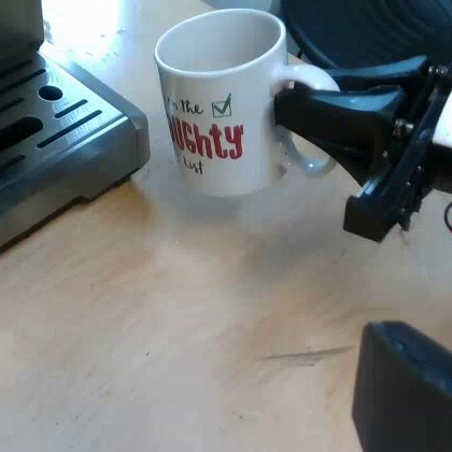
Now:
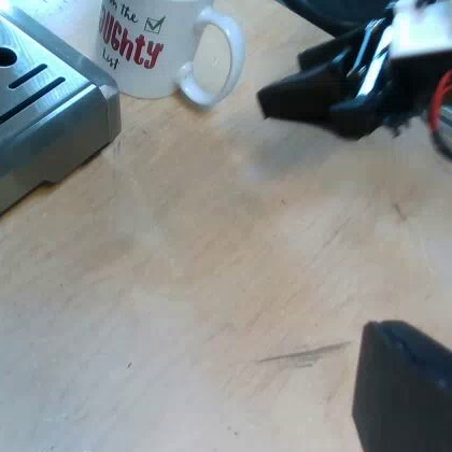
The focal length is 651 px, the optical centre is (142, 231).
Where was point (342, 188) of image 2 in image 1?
hidden
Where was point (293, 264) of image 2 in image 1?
[301, 278]
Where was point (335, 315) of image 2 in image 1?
[338, 324]
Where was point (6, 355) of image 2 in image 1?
[41, 339]
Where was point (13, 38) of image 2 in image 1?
[60, 78]
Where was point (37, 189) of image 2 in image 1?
[74, 205]
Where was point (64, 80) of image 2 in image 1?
[101, 112]
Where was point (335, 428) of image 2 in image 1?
[332, 420]
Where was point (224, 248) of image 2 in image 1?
[238, 261]
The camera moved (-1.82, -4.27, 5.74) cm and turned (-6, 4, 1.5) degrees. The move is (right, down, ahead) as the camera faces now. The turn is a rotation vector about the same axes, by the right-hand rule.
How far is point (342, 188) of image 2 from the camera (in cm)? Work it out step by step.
In image 1: hidden, so can't triangulate
Depth by eye ≈ 50.6 cm
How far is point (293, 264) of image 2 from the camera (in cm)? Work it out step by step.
In image 1: (301, 278)
Lens distortion: small
With the camera's turn undone = (301, 278) rotated by (6, -4, -1.5) degrees = (254, 206)
Disparity in y = 206 - 264 = -58 px
Pixels from centre = 206 - 231 = -25 px
Depth = (focal length * move down - pixels from centre * move ahead) / disparity = (651 * (-4.27) - (-25) * 5.74) / (-58) = (-2779.77 - (-143.5)) / (-58) = -2636.27 / (-58) = 45.5 cm
